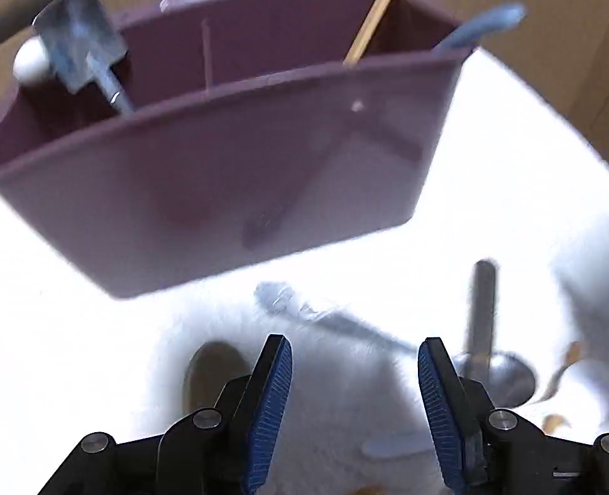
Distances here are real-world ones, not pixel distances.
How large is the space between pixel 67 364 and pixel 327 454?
152mm

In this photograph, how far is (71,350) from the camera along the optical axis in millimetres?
189

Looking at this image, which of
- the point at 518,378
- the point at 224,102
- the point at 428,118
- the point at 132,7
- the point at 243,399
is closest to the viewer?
the point at 243,399

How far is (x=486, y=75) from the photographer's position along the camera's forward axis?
0.912 feet

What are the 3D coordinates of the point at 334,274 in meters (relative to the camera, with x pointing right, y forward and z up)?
(0.016, 0.202, -0.014)

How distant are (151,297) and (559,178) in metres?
0.271

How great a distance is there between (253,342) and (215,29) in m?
0.149

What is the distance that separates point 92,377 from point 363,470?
149 mm

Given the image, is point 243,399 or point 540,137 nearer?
point 243,399

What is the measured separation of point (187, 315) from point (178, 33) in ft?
0.455

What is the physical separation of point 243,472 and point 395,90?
0.123 m

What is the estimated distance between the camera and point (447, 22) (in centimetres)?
13.0

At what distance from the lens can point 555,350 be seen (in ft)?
0.556

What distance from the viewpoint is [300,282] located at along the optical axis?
201 mm

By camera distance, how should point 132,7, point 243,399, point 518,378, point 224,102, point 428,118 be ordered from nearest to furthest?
point 243,399
point 224,102
point 428,118
point 518,378
point 132,7

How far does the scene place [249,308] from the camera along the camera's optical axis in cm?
19.6

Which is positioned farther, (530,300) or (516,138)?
(516,138)

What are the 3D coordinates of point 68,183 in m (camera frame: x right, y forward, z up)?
(-0.083, 0.115, 0.021)

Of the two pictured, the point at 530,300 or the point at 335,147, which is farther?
the point at 530,300

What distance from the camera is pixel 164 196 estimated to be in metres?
0.137

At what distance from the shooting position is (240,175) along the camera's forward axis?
14.0cm

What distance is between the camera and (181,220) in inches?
5.99

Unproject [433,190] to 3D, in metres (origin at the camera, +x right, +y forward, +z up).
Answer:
(0.078, 0.223, 0.035)
